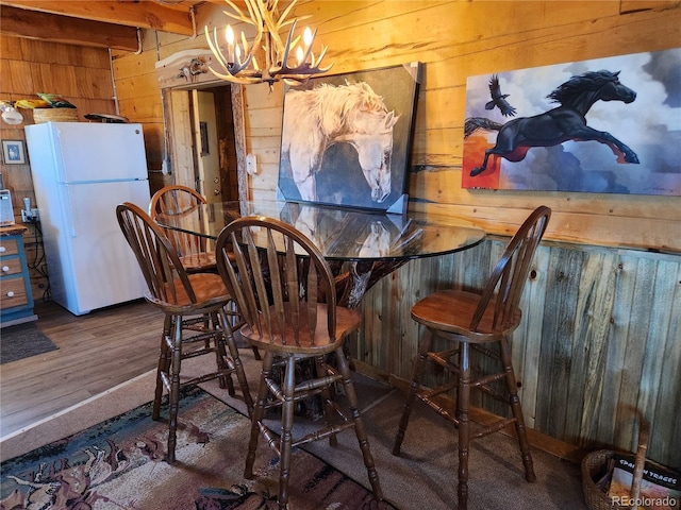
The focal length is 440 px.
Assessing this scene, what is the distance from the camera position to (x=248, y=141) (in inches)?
124

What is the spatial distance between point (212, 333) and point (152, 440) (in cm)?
55

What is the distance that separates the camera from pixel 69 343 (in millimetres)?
3143

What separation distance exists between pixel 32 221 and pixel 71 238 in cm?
72

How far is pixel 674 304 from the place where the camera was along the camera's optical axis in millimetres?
1575

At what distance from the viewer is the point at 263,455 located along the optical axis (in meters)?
1.93

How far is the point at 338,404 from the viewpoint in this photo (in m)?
2.35

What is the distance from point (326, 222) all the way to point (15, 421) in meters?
1.88

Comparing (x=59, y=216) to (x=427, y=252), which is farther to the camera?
(x=59, y=216)

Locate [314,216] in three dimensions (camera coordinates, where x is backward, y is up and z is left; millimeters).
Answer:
(-2322, 205, 137)

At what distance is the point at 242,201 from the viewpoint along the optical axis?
10.1 ft

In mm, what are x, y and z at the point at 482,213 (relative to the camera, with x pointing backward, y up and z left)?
(-2027, 193, -654)

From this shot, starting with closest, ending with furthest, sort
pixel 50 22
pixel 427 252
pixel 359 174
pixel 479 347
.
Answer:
pixel 427 252 < pixel 479 347 < pixel 359 174 < pixel 50 22

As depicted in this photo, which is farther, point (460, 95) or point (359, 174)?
point (359, 174)

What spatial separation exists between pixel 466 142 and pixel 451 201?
0.92 feet

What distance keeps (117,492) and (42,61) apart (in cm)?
380

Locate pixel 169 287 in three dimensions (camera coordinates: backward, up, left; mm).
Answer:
(-1838, -135, 713)

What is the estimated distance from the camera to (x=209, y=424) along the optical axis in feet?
7.11

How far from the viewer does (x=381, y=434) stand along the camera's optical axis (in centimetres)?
210

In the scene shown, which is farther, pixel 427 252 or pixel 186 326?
pixel 186 326

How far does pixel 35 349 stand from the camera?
3066 mm

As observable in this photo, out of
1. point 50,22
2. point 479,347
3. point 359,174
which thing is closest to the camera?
point 479,347

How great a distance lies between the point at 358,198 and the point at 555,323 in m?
1.14
